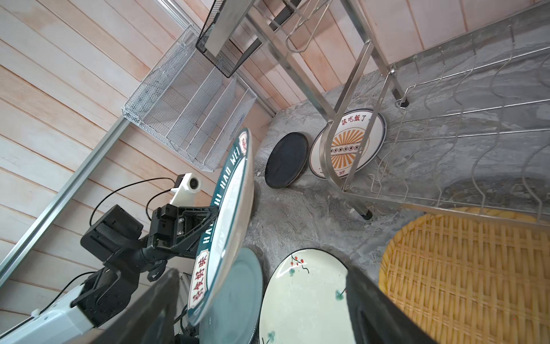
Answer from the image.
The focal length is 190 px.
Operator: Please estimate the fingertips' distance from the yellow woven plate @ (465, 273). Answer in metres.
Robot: roughly 0.248 meters
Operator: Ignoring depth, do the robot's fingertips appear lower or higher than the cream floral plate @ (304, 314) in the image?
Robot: higher
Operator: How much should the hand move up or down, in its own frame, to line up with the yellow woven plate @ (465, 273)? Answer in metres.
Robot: 0.096 meters down
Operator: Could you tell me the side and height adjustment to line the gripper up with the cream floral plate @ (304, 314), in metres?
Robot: 0.071 meters to the right, then 0.245 meters down
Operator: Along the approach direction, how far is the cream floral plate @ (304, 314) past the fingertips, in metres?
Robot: roughly 0.114 meters
